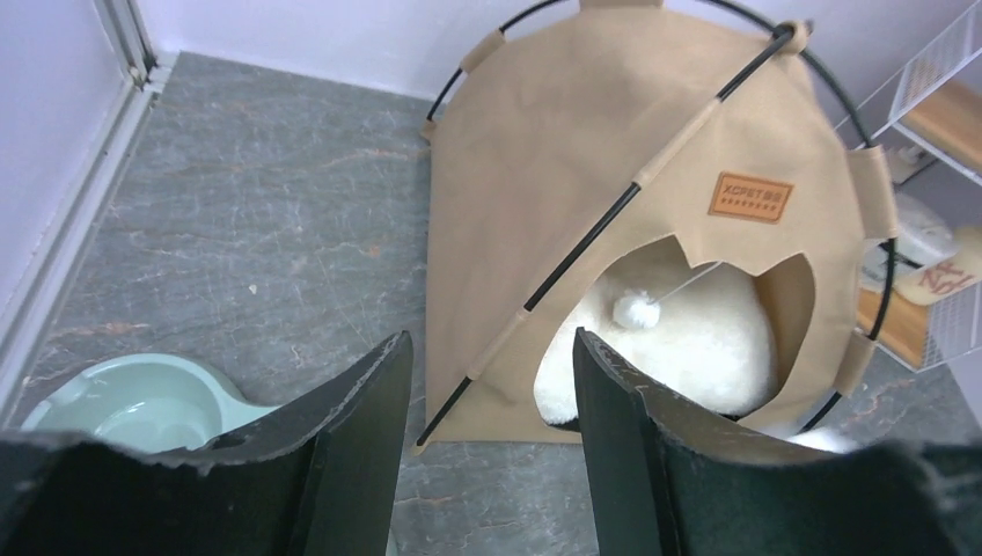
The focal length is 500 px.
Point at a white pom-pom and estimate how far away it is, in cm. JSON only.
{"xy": [636, 307], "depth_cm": 44.8}
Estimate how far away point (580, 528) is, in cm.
46.8
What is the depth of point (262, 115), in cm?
60.7
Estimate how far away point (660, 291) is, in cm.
49.8
